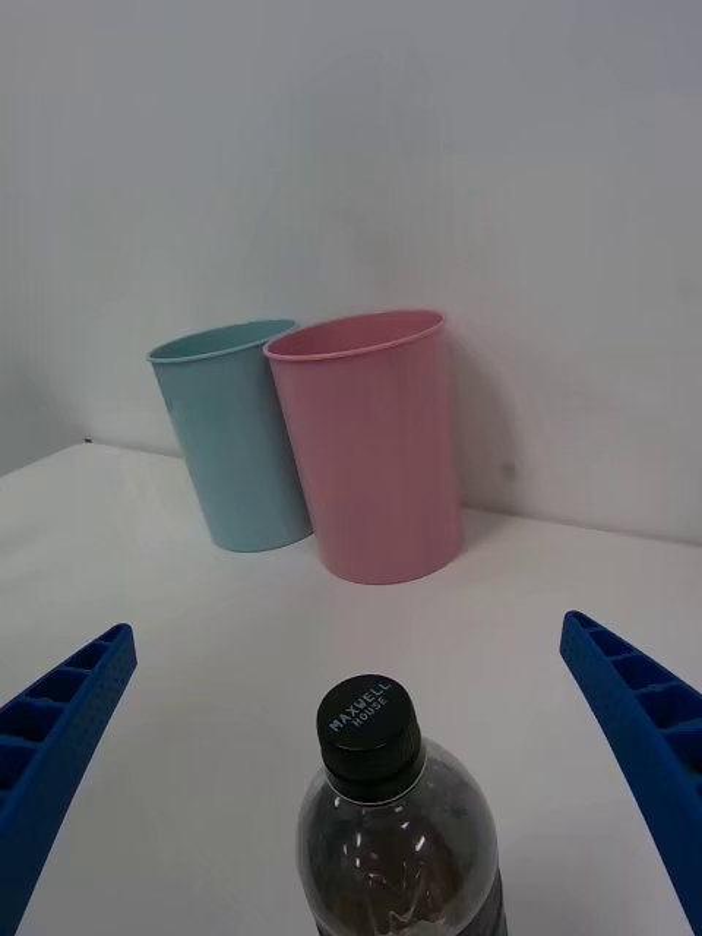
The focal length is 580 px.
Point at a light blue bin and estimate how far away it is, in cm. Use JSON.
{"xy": [236, 439], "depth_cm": 56.9}
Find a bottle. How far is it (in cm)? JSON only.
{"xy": [395, 828], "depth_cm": 17.1}
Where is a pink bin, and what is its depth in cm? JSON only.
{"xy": [372, 454], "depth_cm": 47.7}
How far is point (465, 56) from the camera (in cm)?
44.8
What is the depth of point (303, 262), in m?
0.626
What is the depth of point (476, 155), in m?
0.475
